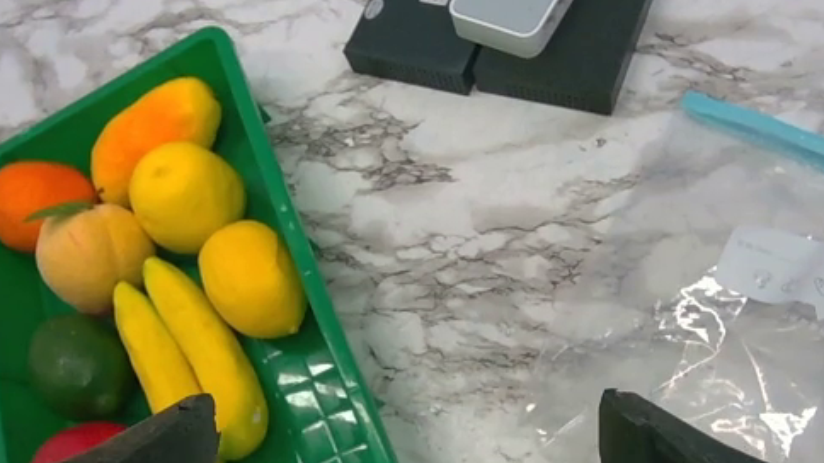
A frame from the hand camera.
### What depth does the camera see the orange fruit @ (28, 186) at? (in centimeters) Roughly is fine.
47 centimeters

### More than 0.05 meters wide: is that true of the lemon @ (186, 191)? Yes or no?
yes

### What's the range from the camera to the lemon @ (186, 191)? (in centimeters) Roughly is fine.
44 centimeters

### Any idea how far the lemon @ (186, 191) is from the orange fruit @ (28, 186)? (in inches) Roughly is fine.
5 inches

